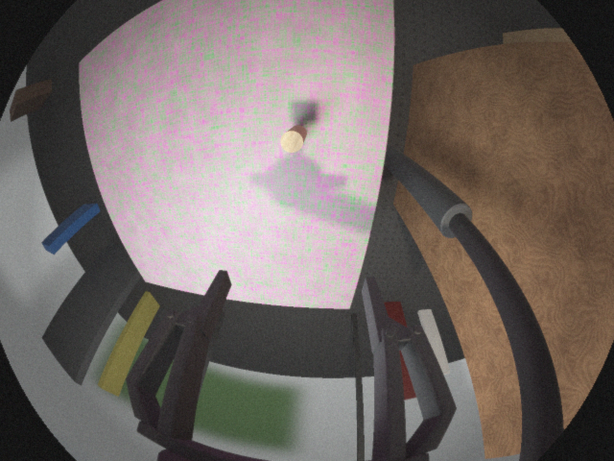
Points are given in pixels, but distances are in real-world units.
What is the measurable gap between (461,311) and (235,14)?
0.90 meters

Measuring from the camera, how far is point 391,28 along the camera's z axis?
183 mm

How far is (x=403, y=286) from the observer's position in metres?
1.61

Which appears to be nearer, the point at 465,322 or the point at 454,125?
the point at 465,322

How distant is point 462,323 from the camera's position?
45.0 centimetres

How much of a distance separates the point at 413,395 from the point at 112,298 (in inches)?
96.65

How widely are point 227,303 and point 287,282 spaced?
67.63 inches

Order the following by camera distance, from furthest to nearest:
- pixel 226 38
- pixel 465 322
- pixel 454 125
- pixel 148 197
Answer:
pixel 454 125
pixel 465 322
pixel 148 197
pixel 226 38

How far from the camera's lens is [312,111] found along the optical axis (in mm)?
283

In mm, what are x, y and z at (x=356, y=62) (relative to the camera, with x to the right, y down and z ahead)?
(76, -257, 230)

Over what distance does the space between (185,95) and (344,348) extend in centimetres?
292.4

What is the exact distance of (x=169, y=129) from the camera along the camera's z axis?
0.974 ft

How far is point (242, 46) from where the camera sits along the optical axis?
0.713ft

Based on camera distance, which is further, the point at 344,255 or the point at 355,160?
the point at 344,255

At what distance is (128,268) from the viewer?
4.354ft

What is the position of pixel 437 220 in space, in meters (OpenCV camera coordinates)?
(0.283, -0.022, 0.375)

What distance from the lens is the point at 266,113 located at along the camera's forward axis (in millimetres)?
288
